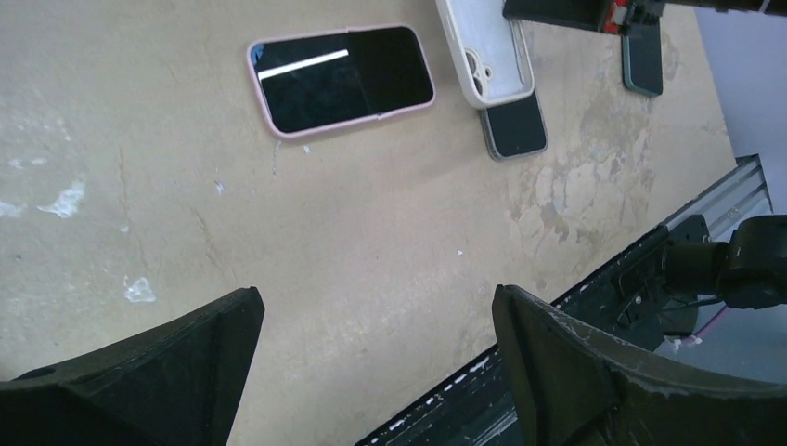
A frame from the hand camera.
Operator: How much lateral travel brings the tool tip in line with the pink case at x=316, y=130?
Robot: Roughly 5.6 cm left for the pink case at x=316, y=130.
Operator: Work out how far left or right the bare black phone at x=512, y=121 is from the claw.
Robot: That's 12.0 cm right.
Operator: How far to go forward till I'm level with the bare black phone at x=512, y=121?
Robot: I'd say 26.2 cm.
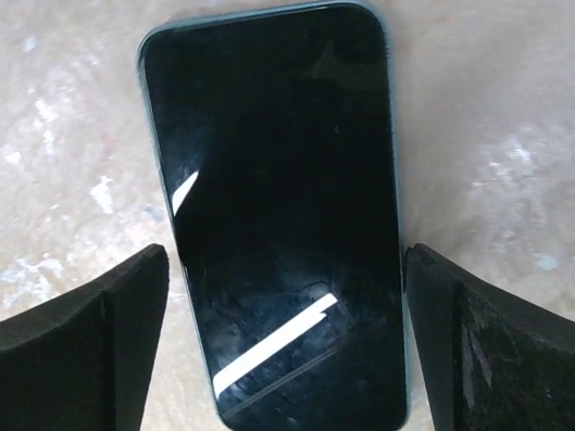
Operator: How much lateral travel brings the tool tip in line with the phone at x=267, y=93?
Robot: Roughly 0.5 cm left for the phone at x=267, y=93.
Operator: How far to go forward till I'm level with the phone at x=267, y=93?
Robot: I'd say 2.7 cm.
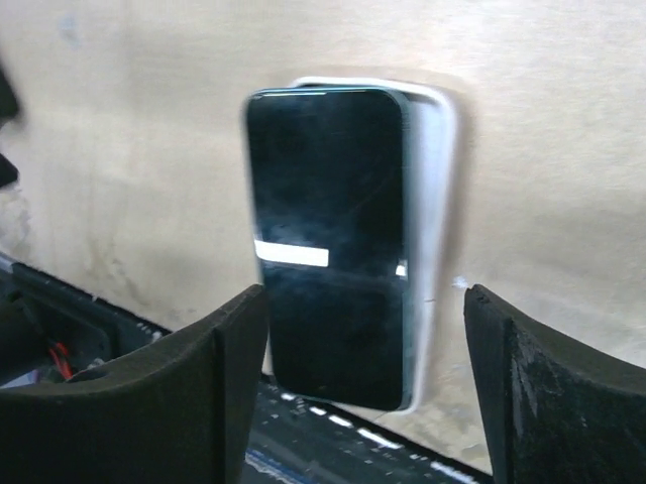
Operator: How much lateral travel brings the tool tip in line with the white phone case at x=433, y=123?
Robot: Roughly 2.5 cm right for the white phone case at x=433, y=123.
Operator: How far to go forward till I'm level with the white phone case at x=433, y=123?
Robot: I'd say 6.1 cm.
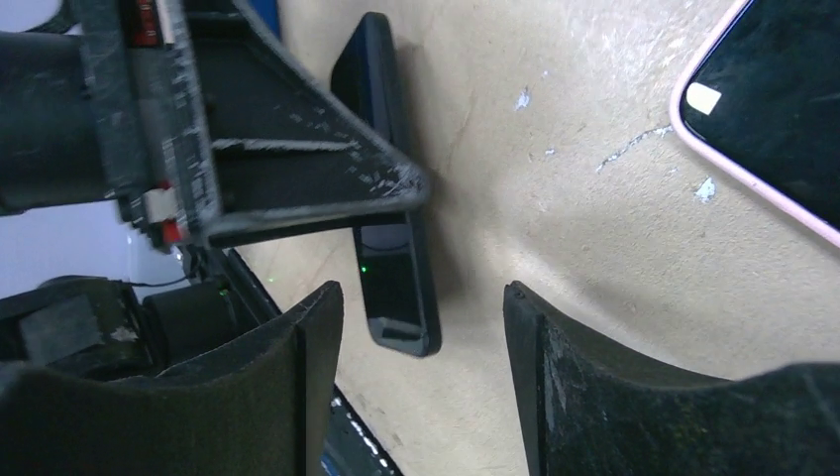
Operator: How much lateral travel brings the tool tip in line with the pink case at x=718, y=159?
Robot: Roughly 8.1 cm right for the pink case at x=718, y=159.
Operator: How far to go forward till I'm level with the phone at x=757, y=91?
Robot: I'd say 1.7 cm.
